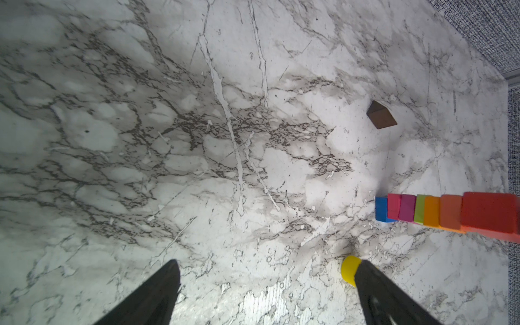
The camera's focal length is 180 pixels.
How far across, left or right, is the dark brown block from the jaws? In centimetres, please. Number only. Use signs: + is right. 14.8
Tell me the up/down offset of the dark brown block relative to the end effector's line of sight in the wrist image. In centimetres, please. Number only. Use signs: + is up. 3.9
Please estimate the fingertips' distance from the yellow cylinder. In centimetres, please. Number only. 16.5
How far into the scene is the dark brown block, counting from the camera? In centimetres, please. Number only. 23.9
